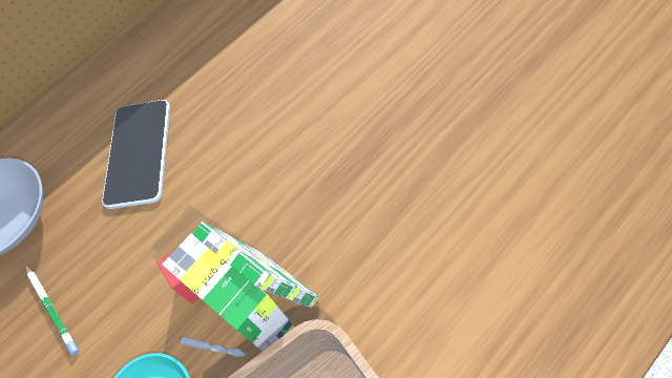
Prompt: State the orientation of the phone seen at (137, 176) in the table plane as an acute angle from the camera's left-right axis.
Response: 85 degrees

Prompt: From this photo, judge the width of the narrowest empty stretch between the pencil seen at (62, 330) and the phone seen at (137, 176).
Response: 11 centimeters

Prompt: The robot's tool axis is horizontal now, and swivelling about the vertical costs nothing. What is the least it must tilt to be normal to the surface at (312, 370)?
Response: 89 degrees

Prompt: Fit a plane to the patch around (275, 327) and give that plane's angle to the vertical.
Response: 0 degrees

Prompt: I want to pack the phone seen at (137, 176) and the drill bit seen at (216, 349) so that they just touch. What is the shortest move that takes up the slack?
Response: 18 centimeters

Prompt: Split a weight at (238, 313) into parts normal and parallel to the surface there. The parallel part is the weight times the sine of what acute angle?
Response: 0 degrees

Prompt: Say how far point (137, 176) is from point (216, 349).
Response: 25 centimeters

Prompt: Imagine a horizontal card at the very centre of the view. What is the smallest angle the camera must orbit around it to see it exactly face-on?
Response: 30 degrees

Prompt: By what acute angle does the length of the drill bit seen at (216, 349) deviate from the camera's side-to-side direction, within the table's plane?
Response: 13 degrees

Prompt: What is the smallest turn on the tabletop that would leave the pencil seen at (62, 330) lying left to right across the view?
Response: 49 degrees

